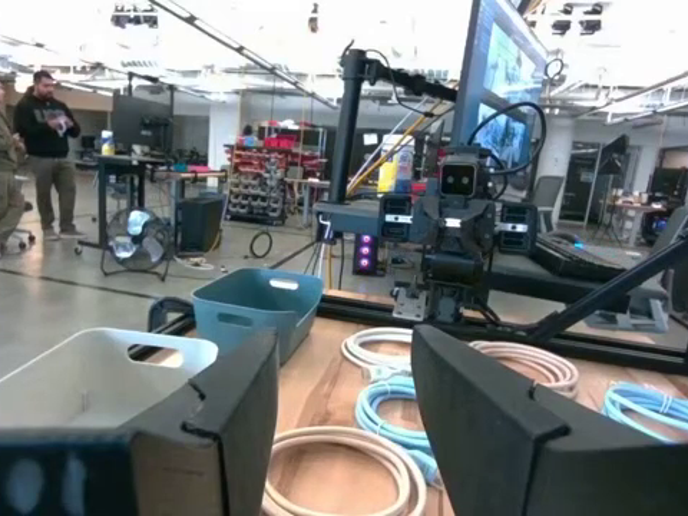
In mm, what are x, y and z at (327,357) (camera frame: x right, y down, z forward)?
(-24, 135, 630)

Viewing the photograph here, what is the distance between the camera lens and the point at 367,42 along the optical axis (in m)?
5.181

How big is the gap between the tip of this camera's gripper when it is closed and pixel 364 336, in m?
0.591

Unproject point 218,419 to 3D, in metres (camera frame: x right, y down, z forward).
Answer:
(-0.017, 0.022, 0.062)

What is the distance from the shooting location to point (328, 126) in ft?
18.446

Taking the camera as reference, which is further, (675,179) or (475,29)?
(675,179)

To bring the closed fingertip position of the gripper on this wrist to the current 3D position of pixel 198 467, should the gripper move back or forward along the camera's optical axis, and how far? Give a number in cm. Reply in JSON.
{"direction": "back", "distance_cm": 5.9}

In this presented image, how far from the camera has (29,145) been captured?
404.3 centimetres

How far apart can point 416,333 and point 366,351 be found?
21.16 inches

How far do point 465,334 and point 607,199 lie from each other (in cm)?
514.1

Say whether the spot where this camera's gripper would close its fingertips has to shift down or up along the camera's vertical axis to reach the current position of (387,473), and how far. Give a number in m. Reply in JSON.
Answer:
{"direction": "down", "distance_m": 0.168}

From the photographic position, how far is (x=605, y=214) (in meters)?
5.173

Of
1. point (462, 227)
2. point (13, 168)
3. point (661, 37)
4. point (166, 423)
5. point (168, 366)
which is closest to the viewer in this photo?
point (166, 423)

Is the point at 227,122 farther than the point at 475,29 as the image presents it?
Yes

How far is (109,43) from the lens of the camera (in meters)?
5.201

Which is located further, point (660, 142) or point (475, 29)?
point (660, 142)

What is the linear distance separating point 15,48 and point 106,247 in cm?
274.7

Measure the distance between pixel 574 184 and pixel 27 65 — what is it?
628.8cm

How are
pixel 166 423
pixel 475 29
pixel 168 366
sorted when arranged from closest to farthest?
pixel 166 423, pixel 168 366, pixel 475 29

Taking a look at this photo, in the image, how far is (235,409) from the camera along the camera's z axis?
66mm

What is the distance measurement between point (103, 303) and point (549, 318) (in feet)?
10.639

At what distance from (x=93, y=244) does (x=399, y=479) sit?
4.906m

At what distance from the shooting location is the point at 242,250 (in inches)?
193.86

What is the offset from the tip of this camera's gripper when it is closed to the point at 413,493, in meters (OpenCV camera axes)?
(0.055, 0.170, 0.268)

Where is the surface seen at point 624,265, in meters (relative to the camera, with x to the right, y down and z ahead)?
(0.575, 0.017, 1.005)

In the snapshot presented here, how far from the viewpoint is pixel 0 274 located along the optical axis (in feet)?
11.760

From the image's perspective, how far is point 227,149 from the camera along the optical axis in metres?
5.469
